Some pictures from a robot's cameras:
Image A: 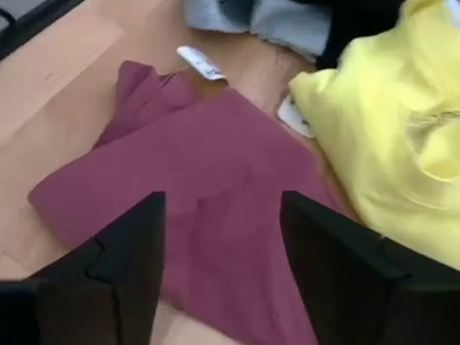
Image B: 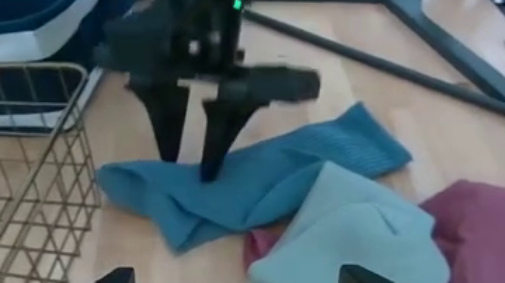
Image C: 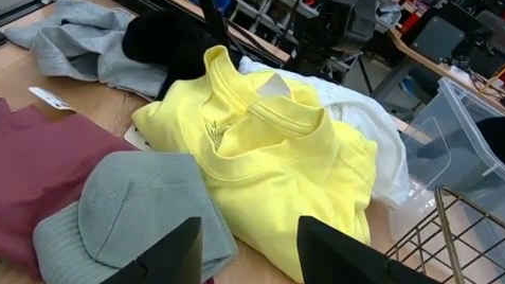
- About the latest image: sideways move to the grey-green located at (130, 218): Left: 6.6 cm.
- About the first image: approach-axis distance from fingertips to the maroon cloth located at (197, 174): 8.9 cm.
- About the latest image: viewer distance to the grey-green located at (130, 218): 22.2 cm.
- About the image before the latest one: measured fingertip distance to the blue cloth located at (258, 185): 24.6 cm.
